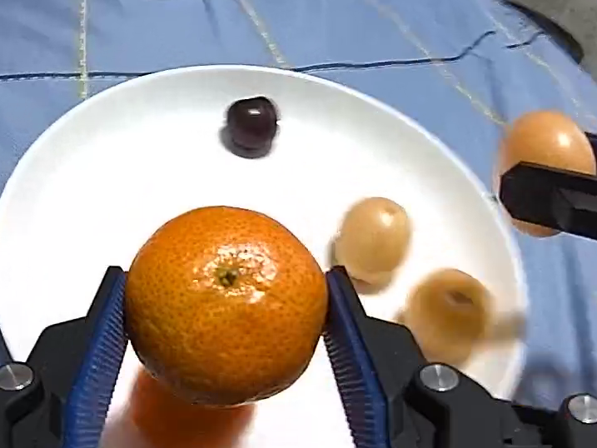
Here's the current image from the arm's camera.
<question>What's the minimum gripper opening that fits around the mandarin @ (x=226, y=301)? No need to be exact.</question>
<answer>4 centimeters.</answer>
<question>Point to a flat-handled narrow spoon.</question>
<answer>There isn't a flat-handled narrow spoon in this view.</answer>
